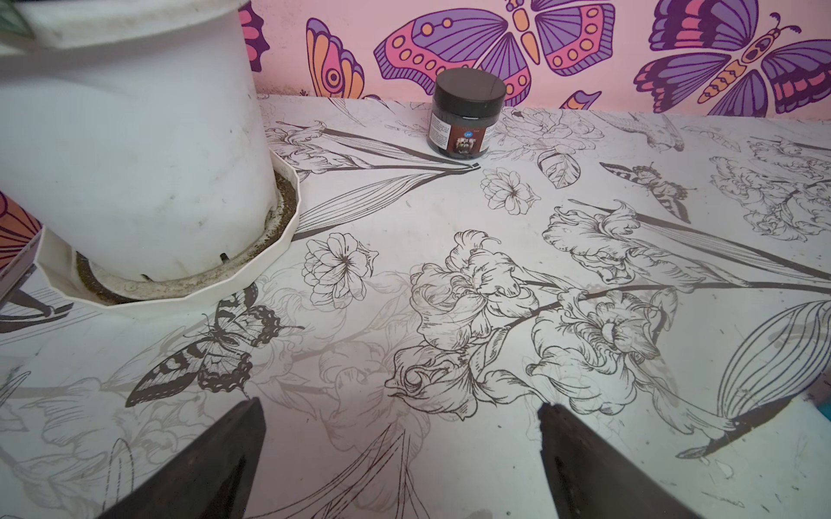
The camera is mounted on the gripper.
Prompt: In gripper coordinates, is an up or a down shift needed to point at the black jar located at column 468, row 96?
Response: Go up.

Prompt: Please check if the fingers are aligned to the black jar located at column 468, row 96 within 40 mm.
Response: No

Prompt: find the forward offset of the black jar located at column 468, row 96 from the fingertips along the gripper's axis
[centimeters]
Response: Close to 23.5 cm.

